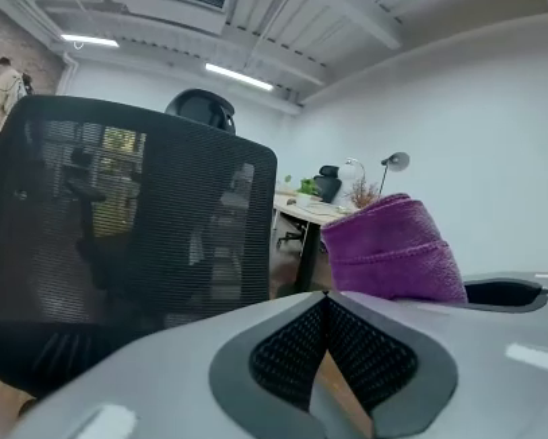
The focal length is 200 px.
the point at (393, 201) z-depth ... 0.4 ft
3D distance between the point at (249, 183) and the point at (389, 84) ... 8.2 ft
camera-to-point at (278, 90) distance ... 13.6 ft
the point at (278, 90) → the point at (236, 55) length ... 4.2 ft
